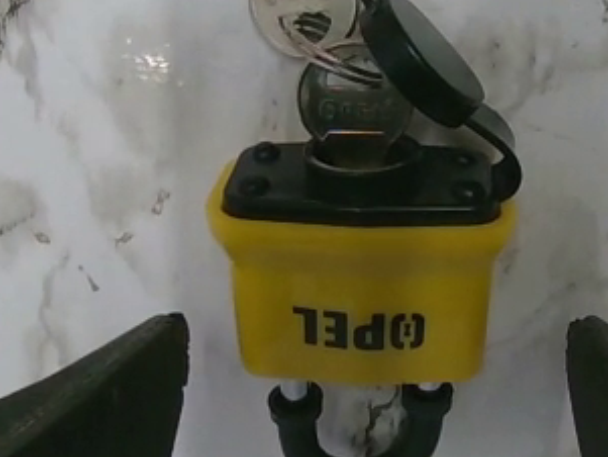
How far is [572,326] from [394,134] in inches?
2.14

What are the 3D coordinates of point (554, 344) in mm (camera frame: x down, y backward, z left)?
(23, -154, -51)

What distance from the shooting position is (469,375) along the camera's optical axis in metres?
0.136

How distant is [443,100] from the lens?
0.372ft

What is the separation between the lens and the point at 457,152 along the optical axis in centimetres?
13.2

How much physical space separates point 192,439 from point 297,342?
0.205ft

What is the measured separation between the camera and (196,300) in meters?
0.169

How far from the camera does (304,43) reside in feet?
0.460

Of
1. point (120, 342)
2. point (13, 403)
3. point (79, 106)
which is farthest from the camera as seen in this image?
point (79, 106)

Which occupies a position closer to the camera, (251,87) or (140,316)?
(251,87)

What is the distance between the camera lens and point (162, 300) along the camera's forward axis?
171mm

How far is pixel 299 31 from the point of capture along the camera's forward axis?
140mm

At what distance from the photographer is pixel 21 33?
0.154m

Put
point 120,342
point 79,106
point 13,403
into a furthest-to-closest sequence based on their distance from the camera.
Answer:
1. point 79,106
2. point 120,342
3. point 13,403

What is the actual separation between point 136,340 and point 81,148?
1.76 inches

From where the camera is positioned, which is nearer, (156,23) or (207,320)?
(156,23)

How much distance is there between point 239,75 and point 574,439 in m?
0.102

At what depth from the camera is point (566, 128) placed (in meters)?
0.136

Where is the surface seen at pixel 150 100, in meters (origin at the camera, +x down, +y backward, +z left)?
(-0.024, -0.153, 0.028)

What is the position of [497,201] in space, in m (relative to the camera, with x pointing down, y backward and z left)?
(-0.004, -0.124, -0.031)

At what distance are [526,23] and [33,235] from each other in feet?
0.354

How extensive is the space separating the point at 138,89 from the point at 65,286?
4.8cm
